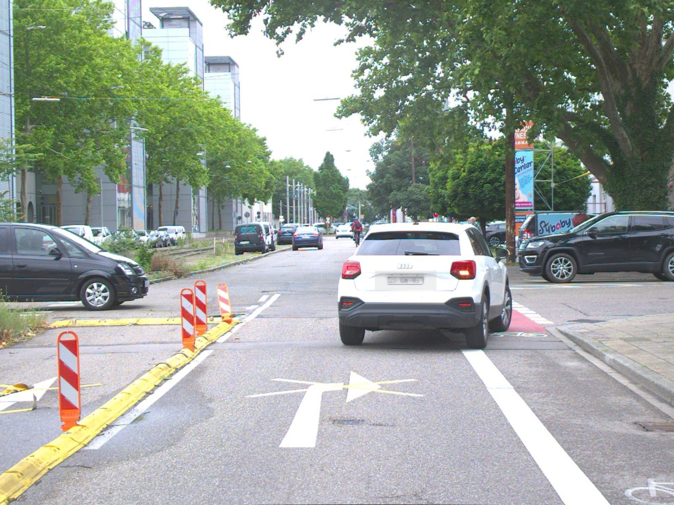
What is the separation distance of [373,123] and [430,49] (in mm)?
3741

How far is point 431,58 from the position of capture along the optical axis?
1708 inches

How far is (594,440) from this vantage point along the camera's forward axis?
10.5 meters

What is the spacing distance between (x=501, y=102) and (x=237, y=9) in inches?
338

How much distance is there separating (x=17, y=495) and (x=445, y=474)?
2678 mm

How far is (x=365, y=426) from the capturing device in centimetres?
1129

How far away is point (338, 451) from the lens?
32.8ft

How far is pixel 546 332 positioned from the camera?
66.3ft

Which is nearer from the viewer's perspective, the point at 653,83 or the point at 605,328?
the point at 605,328

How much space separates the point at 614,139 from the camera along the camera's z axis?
130ft

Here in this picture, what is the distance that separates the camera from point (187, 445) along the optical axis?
10.3 metres

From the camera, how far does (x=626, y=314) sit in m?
23.4

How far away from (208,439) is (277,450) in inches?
27.0

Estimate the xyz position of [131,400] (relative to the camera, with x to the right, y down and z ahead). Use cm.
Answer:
(-175, 125, 1235)

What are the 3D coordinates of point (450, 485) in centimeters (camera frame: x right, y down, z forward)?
(69, 141, 882)

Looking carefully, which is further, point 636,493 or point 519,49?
point 519,49

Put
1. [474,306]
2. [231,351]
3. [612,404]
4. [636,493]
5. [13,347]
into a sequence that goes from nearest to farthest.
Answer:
[636,493] → [612,404] → [474,306] → [231,351] → [13,347]

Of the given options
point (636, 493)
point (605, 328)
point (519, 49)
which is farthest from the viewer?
point (519, 49)

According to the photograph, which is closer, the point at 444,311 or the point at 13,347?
the point at 444,311

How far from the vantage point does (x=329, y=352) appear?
17.1 metres

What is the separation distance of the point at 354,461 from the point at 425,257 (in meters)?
7.16

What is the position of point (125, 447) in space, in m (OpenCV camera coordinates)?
(-1.51, 1.38, 10.35)

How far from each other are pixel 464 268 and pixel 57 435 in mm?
6962
